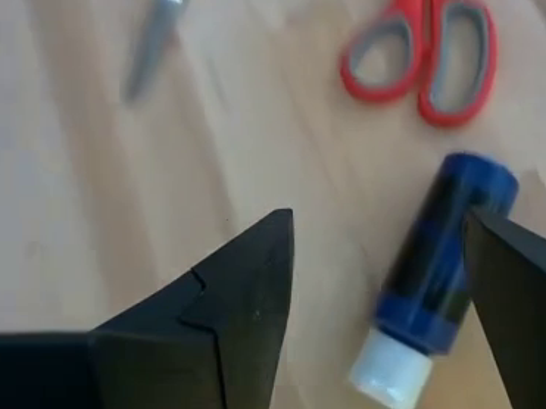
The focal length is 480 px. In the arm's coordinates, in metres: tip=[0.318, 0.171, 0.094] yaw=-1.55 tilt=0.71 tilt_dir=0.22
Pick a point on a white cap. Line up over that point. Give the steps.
White cap: at (392, 371)
Spot straight below the gripper: (406, 268)
Error right in the image ≈ -0.007 m
Error up in the image ≈ -0.036 m
Image right, in the arm's axes = (cos(yaw), sin(yaw)) = (cos(-1.55), sin(-1.55)) = (0.021, -1.000)
Image up, in the arm's axes = (-sin(yaw), cos(yaw)) = (1.000, 0.021)
Move = error right × image right + error up × image up = -0.007 × (0.021, -1.000) + (-0.036) × (1.000, 0.021) = (-0.036, 0.006) m
New position = tip + move = (0.318, 0.171) + (-0.036, 0.006) = (0.282, 0.177) m
Distance to move = √((-0.036)² + 0.006²) = 0.036 m
Already lined up (within 0.02 m)? 0.036 ≥ 0.02, so no
